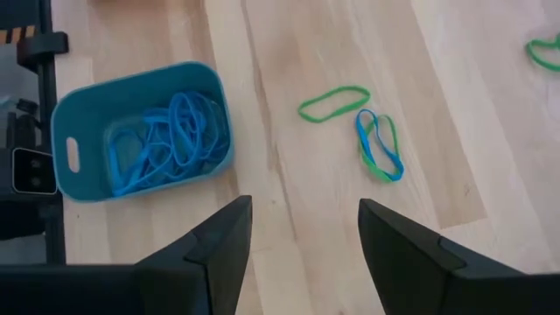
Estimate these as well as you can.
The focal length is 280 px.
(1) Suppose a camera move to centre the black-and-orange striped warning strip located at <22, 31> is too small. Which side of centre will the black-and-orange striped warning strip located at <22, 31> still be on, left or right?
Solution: left
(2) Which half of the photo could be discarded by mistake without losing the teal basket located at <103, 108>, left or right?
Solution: right
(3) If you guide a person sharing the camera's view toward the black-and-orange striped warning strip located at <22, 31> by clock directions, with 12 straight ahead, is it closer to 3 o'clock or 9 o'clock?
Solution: 9 o'clock
